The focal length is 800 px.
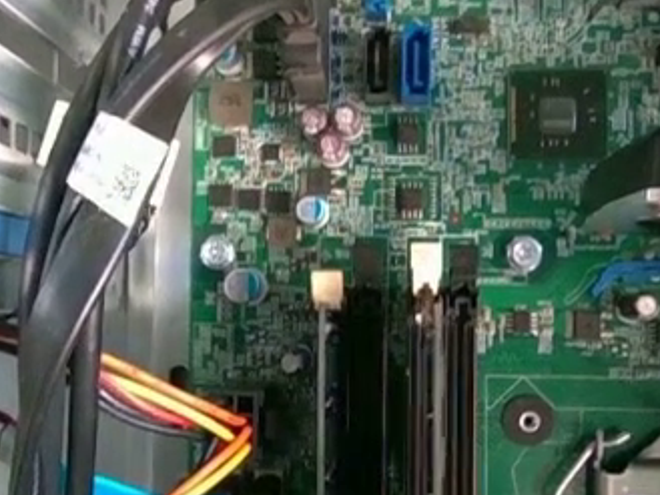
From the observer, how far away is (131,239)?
11.8cm

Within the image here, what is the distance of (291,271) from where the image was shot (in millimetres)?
183

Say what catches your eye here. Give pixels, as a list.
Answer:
- cables (103, 397)

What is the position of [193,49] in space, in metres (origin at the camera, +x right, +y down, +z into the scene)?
(-0.021, -0.031, 0.127)

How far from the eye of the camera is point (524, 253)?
0.591ft

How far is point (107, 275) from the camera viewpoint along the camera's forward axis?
11.8 centimetres

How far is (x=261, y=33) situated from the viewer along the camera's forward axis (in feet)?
0.601

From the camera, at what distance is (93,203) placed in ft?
0.392

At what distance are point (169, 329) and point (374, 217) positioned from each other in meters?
0.054

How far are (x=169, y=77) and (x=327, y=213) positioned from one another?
6.5 centimetres

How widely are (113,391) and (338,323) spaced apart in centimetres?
5.2

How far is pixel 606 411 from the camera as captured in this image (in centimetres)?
17.9

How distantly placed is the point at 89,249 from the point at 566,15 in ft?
0.403

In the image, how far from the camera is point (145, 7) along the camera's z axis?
0.136 meters

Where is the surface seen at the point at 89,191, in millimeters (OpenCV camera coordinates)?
(-36, -8, 121)
